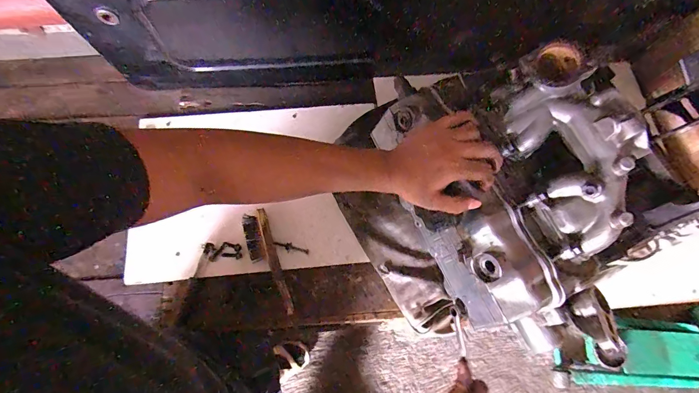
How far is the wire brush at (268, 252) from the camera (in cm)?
70.8
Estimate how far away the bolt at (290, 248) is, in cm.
72.4
